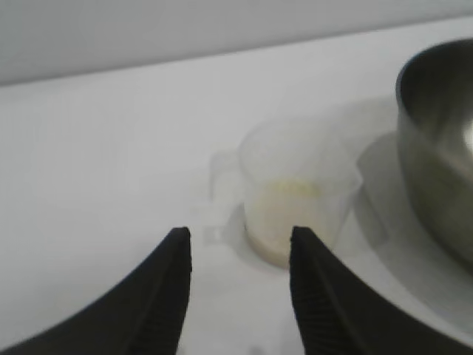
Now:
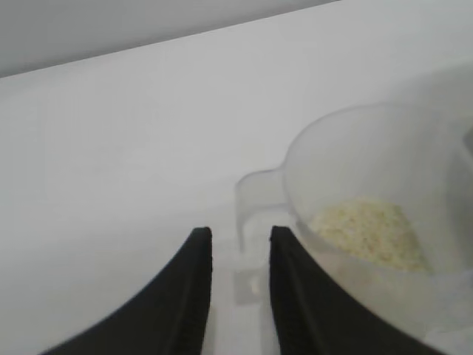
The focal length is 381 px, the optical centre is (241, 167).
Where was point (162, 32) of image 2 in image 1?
[147, 54]
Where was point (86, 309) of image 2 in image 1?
[96, 250]
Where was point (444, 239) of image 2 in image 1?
[346, 207]
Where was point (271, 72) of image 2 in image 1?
[234, 91]
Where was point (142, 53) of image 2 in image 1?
[130, 70]
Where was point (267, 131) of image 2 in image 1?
[230, 134]
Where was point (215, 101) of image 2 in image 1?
[190, 111]
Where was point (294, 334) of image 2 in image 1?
on the gripper
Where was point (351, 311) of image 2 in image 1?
on the gripper
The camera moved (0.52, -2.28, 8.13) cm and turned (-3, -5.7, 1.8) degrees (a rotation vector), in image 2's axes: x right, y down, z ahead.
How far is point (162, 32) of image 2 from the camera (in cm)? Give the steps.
Match in image 1: (147, 54)
Lens distortion: small
Corrected for the turn = (147, 54) rotated by (3, 5.7, -1.8) degrees = (181, 37)
Disparity in x = 181 - 162 = 19 px
Pixels from centre = 181 - 241 = -60 px
Depth = (focal length * move right - pixels from centre * move ahead) / disparity = (381 * 0.52 - (-60) * 8.13) / 19 = (198.12 - (-487.8)) / 19 = 685.92 / 19 = 36.1 cm
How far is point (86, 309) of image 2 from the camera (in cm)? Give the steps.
Match in image 1: (96, 250)
Lens distortion: small
Corrected for the turn = (96, 250) rotated by (3, 5.7, -1.8) degrees = (141, 231)
Disparity in y = 231 - 309 = -78 px
Pixels from centre = 231 - 167 = 64 px
Depth = (focal length * move down - pixels from centre * move ahead) / disparity = (381 * (-2.28) - 64 * 8.13) / (-78) = (-868.68 - 520.32) / (-78) = -1389 / (-78) = 17.8 cm
